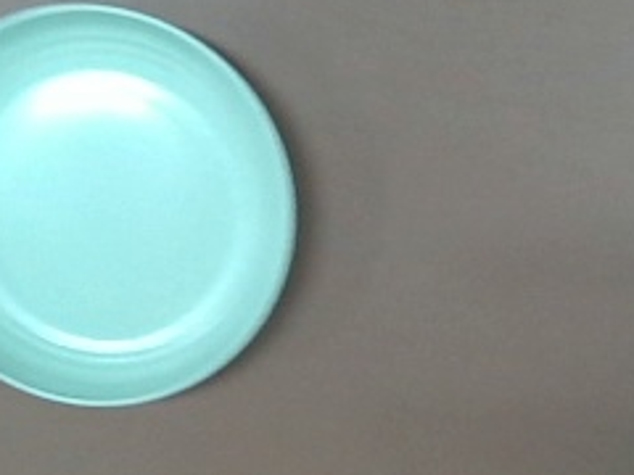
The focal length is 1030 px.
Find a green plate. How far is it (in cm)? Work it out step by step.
Pixel: (88, 207)
Edge pixels: (18, 385), (163, 23)
Size in pixels = √((163 - 18)² + (385 - 23)²) = 390 px
Actual size ≈ 19.8 cm
Distance from the camera = focal length · actual size / size in pixels = 1030 · 19.8 / 390 = 52.3 cm
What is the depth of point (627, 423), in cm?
55.9
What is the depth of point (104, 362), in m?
0.537
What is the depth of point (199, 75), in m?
0.505
